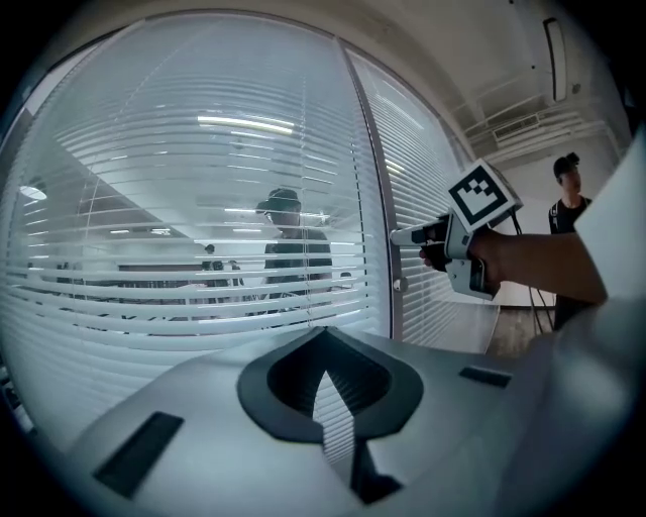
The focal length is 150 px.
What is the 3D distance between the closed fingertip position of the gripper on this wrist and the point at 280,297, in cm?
11.3

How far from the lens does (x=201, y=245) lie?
158mm

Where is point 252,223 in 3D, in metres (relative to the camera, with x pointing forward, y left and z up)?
(0.191, 0.095, 0.045)

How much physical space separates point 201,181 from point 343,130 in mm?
300

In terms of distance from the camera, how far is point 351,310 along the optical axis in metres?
0.252

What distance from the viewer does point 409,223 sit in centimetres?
34.8

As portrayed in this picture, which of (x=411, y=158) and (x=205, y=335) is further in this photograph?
(x=411, y=158)

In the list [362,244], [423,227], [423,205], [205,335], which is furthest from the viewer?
[423,205]

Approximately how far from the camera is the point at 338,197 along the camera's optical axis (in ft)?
0.849

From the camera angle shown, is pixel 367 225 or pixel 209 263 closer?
pixel 209 263

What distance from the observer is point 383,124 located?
0.357 metres

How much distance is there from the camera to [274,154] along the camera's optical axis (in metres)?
0.210

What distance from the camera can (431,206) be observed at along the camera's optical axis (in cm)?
43.1

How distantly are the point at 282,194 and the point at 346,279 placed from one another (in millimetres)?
170

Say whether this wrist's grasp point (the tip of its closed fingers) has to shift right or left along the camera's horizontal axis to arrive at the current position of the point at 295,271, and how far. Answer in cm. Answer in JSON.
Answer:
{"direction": "left", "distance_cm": 4.9}

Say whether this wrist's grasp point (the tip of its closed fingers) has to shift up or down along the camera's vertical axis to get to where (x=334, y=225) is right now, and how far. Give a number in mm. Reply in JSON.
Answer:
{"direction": "up", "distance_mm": 106}

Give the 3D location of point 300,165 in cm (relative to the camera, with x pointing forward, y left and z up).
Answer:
(23.0, 3.9, 15.3)

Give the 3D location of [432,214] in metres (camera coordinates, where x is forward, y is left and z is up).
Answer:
(0.428, -0.355, 0.139)

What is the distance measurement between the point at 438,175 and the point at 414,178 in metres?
0.269

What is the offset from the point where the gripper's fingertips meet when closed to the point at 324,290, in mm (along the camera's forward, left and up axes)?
(123, 7, 2)

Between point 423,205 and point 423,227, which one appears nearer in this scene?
point 423,227

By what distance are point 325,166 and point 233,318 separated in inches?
11.12

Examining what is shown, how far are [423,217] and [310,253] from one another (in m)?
0.369

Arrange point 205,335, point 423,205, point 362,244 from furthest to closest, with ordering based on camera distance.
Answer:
point 423,205 > point 362,244 > point 205,335

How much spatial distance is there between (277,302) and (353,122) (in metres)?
0.426

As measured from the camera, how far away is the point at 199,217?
0.519ft

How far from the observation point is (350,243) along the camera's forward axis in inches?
10.31
